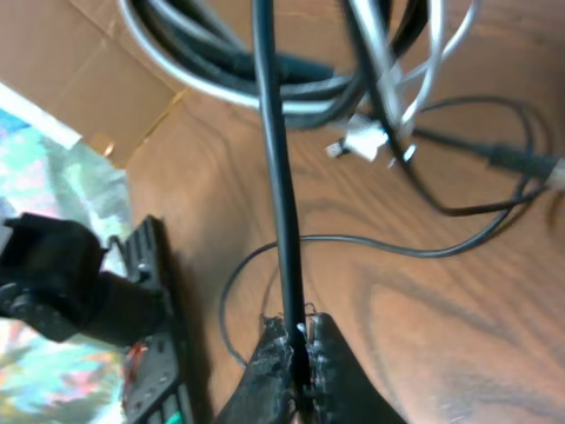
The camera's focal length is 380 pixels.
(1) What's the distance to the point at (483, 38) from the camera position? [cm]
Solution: Estimated at 32.8 cm.
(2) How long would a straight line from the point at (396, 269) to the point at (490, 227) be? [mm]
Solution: The distance is about 66 mm.
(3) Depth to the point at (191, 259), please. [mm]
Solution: Somewhere near 461 mm.
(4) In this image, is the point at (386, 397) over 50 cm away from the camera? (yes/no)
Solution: no
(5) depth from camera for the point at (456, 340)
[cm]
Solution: Maybe 21.5 cm.
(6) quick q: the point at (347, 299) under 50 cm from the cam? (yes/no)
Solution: yes
